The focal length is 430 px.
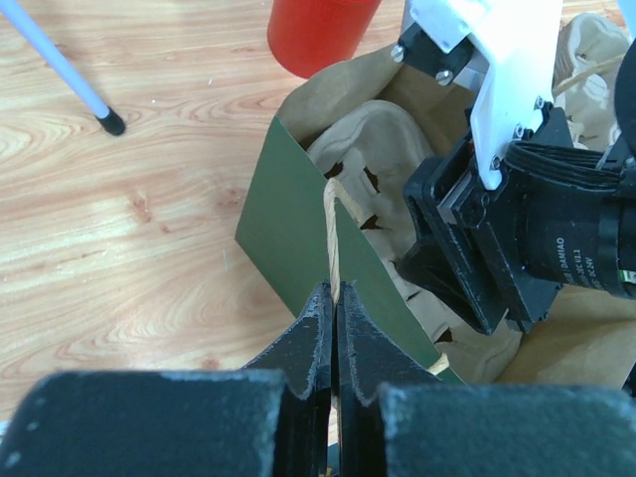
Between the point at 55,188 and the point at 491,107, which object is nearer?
the point at 491,107

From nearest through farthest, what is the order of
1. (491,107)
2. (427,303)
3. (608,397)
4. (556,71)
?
(608,397)
(491,107)
(427,303)
(556,71)

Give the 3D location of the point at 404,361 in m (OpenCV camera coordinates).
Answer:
(0.017, 0.024, 0.084)

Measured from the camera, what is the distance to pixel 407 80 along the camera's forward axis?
10.87 inches

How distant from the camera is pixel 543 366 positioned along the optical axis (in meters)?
0.267

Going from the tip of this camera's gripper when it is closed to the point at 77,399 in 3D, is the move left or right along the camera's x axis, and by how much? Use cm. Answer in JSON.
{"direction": "left", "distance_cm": 2.5}

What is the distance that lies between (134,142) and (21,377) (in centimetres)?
24.0

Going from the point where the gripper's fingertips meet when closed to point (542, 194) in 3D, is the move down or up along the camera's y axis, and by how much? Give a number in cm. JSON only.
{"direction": "up", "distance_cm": 3.6}

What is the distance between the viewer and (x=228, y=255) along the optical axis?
44.9 centimetres

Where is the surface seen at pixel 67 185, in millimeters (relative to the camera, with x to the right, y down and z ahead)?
(-242, -51, 426)

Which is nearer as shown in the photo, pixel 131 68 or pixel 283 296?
pixel 283 296

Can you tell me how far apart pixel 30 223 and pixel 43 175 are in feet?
0.156

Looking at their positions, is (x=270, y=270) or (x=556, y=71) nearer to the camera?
(x=270, y=270)

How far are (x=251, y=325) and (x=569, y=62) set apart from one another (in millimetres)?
508

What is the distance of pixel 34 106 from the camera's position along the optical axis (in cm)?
43.4

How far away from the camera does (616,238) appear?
14.2 centimetres

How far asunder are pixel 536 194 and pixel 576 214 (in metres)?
0.018

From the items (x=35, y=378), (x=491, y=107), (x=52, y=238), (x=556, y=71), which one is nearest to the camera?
(x=491, y=107)

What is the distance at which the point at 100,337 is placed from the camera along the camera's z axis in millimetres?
406

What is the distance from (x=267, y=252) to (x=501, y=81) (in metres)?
0.275

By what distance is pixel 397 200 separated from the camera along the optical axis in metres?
0.314

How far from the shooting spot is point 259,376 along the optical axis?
0.035 metres

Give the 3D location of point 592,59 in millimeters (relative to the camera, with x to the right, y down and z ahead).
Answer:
(387, -253, 582)

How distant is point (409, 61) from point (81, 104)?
40.2cm

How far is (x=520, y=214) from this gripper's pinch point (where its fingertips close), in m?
0.085

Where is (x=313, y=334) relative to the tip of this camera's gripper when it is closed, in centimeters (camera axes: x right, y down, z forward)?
(-0.7, 0.3, -5.1)

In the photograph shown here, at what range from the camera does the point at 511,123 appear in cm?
16.0
